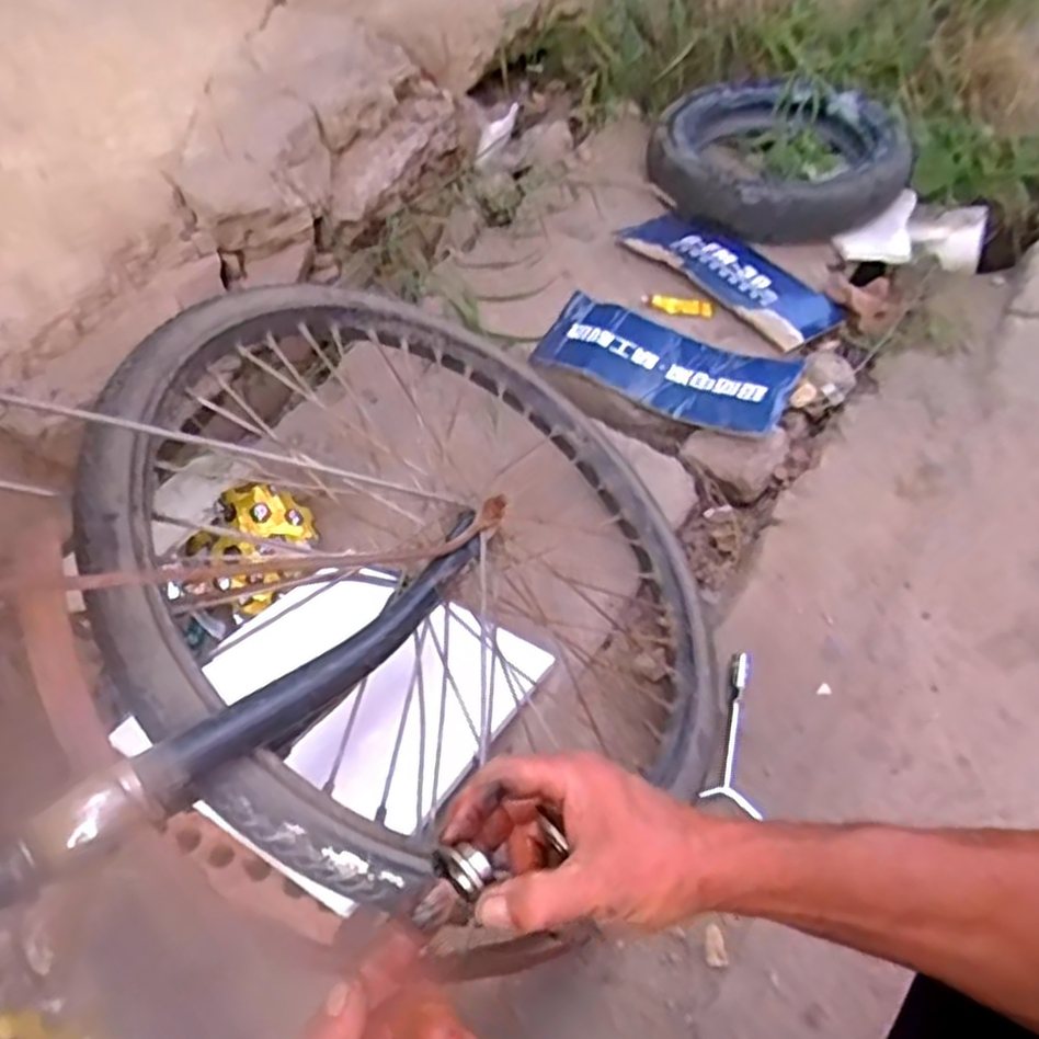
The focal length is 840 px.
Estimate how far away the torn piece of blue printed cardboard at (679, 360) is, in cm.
104.2
